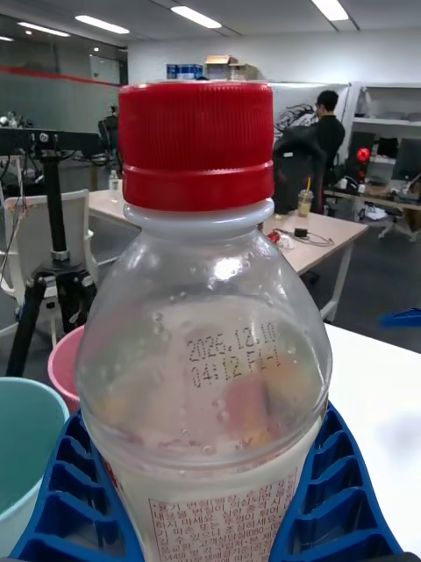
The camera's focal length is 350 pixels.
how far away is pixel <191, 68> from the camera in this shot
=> 6653 millimeters
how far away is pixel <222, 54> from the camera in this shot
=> 6770 millimeters
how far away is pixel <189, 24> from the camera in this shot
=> 6075 millimeters
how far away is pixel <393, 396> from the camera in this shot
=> 656 millimeters
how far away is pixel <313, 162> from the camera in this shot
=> 2980 millimeters
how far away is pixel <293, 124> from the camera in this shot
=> 5673 millimeters
